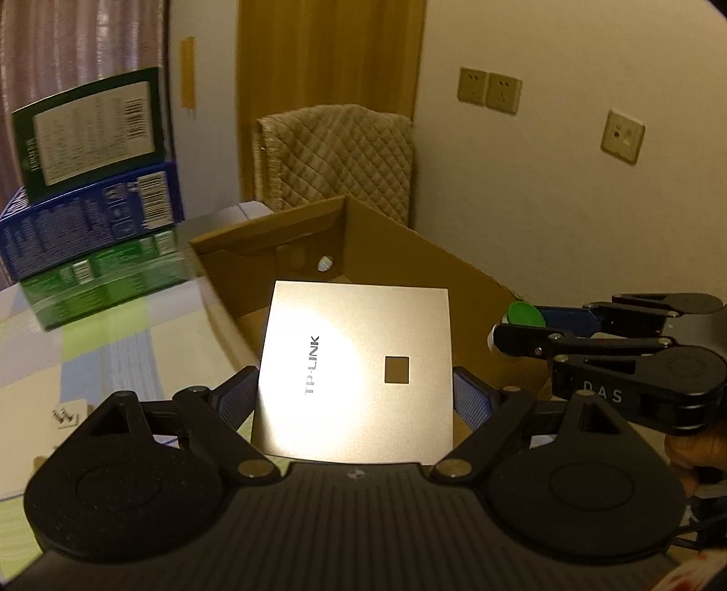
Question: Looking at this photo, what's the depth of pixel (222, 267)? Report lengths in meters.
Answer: approx. 0.368 meters

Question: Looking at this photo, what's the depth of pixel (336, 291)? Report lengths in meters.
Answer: approx. 0.162 meters

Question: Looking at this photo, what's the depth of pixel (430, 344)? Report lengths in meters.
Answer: approx. 0.148 meters

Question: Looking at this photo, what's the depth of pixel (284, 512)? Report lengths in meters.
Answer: approx. 0.048 meters

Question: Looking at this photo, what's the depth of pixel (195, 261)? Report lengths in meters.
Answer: approx. 0.308 meters

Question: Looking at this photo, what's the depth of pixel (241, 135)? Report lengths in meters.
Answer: approx. 0.604 meters

